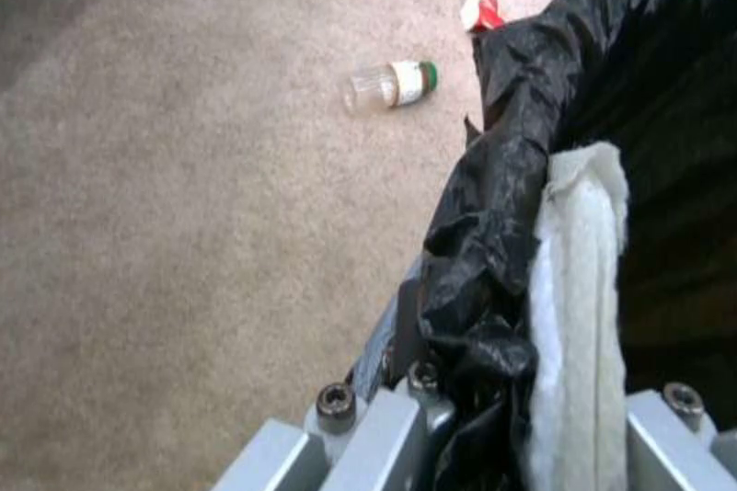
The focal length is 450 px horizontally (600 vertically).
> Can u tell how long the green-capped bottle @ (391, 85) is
~16.2 cm.
